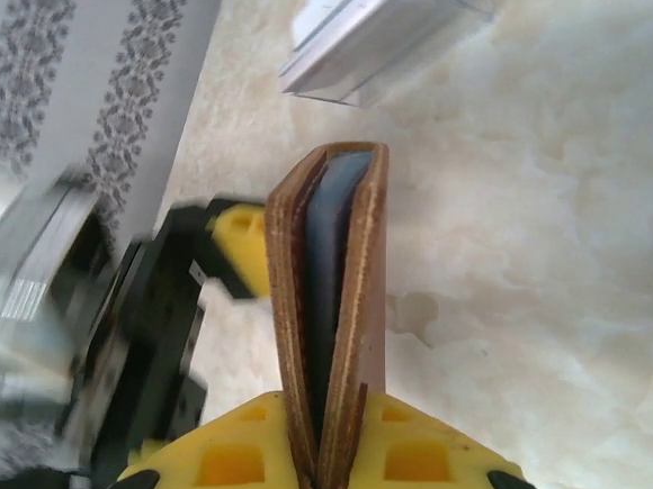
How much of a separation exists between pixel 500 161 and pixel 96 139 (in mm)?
607

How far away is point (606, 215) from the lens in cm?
18.1

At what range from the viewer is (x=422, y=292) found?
245mm

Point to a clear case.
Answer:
(373, 30)

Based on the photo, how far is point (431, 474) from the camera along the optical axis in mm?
65

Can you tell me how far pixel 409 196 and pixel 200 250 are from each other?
12.7 centimetres

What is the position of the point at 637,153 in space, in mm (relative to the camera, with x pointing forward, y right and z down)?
(177, 125, -37)

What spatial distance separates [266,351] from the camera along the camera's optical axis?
1.153 ft

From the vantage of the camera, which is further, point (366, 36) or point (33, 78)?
point (33, 78)

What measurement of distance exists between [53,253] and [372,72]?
0.217m

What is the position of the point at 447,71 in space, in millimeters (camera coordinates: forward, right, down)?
(268, 73, -105)

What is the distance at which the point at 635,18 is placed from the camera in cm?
19.0

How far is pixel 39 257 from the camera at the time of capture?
0.409ft

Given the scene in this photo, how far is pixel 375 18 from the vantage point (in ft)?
0.722

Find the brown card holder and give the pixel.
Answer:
[328, 272]

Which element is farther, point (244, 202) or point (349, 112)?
point (349, 112)

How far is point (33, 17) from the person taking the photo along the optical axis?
1.889ft

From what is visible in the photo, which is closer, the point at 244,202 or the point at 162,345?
the point at 162,345

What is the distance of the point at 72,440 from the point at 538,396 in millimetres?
184
